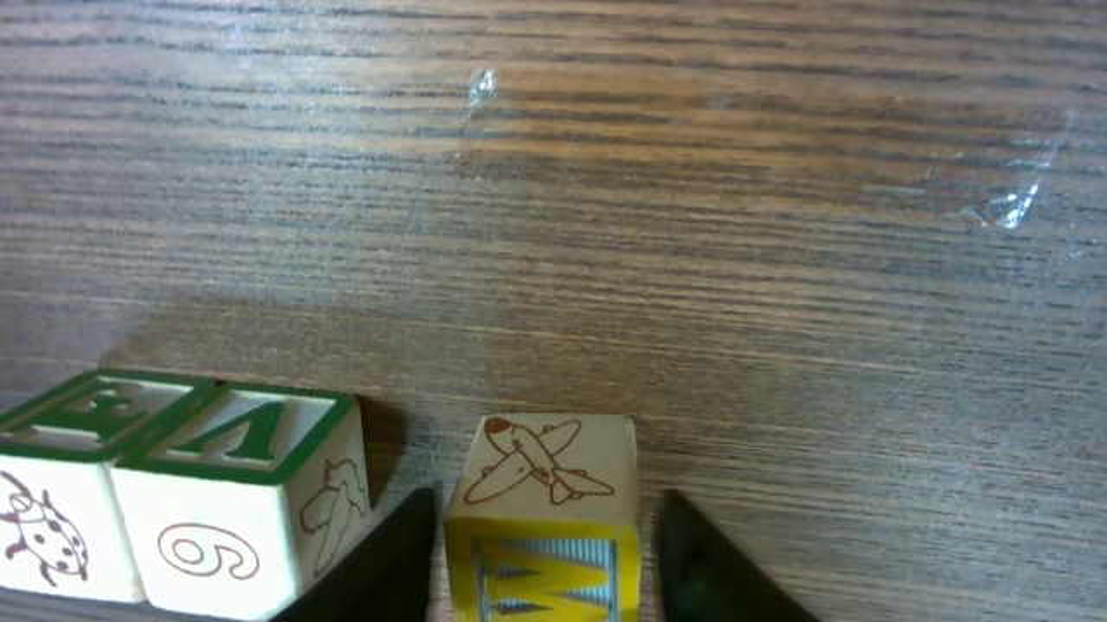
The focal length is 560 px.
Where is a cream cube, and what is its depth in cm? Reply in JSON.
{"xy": [543, 558], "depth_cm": 8.2}
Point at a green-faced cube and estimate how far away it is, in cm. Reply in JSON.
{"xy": [244, 493], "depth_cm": 8.6}
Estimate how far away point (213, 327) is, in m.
0.111
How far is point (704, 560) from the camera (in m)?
0.068
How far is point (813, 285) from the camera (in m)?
0.095
